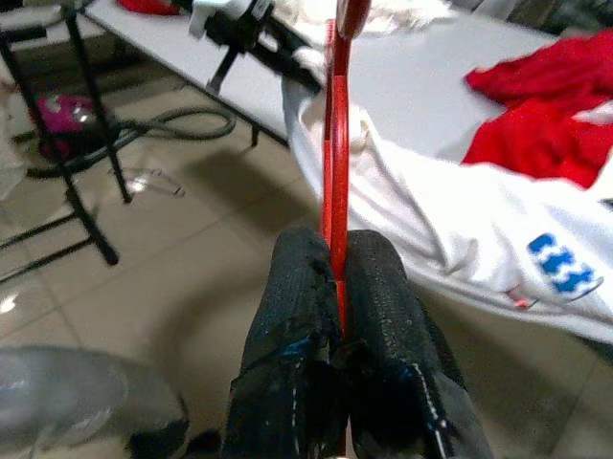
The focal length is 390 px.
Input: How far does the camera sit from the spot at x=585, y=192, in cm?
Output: Approximately 32.5 centimeters
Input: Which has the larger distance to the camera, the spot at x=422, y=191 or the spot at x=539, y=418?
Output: The spot at x=539, y=418
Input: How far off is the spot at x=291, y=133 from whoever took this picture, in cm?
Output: Approximately 37.5 centimeters
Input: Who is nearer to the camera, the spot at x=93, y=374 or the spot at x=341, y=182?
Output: The spot at x=341, y=182
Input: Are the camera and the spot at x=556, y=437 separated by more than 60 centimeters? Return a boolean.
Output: True
